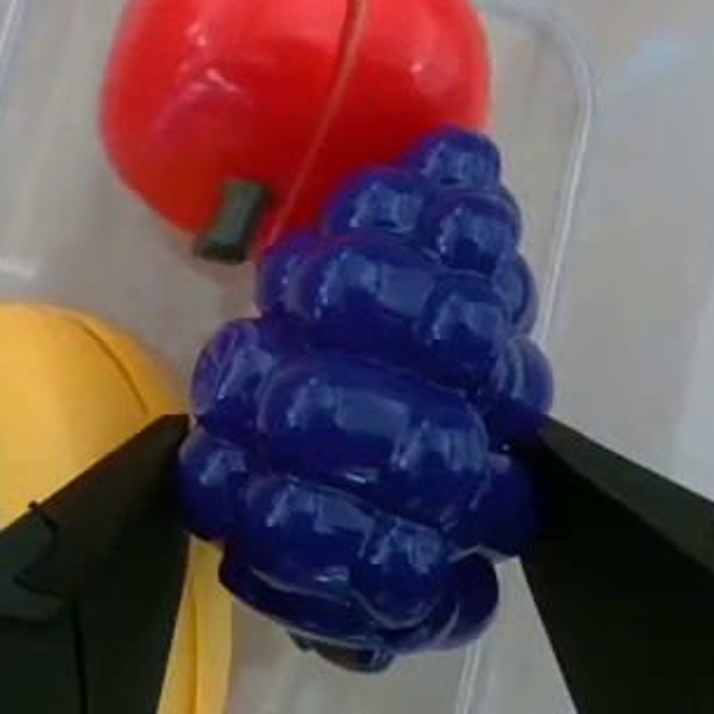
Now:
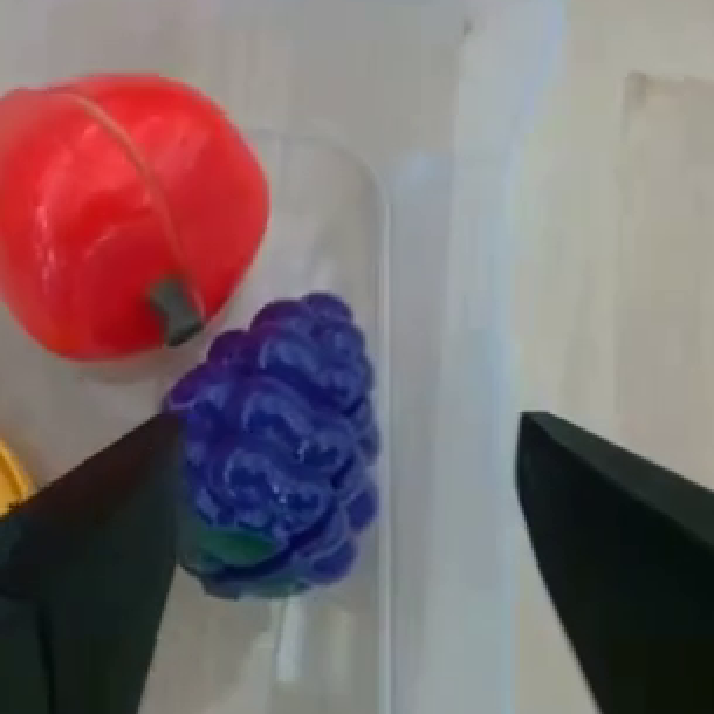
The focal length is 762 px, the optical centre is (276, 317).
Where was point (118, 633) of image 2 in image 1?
on the gripper
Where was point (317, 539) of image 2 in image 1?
moved
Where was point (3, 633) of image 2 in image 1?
on the gripper
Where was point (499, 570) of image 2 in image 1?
hidden
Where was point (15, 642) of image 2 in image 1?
on the gripper
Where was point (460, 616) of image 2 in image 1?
hidden
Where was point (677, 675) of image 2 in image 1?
on the gripper
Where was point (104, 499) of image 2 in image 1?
on the gripper
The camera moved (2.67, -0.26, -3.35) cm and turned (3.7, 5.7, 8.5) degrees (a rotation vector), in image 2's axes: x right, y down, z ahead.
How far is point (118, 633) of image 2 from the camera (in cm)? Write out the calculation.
In image 1: it moves with the camera, so can't triangulate
Estimated depth ≈ 7.6 cm
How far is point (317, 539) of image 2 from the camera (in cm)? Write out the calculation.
In image 1: it moved, so can't triangulate
Estimated depth ≈ 14.1 cm
